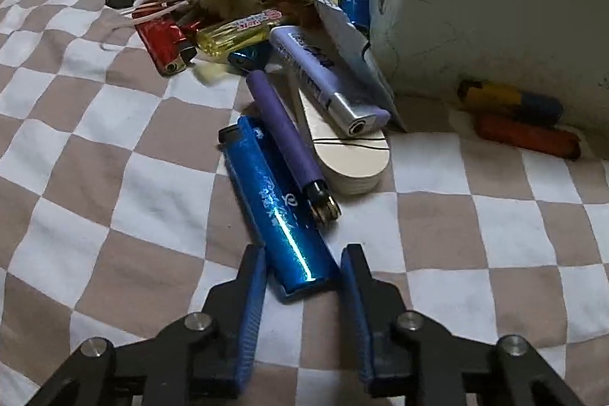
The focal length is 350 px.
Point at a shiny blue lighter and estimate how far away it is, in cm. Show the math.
Location: (281, 209)
Edges: (245, 220), (299, 196)
Size in pixels = sqrt((299 - 245)^2 + (220 - 196)^2) = 59 px
True size ≈ 2.2 cm
Distance = focal length * true size / size in pixels = 350 * 2.2 / 59 = 13.1 cm
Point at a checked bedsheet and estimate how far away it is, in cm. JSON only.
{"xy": [21, 148], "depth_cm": 13.5}
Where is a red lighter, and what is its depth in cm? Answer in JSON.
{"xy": [160, 40], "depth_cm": 18.4}
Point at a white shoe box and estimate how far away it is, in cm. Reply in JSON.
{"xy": [501, 18], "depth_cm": 14.3}
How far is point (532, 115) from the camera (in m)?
0.181
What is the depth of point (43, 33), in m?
0.189
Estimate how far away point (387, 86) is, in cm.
17.7
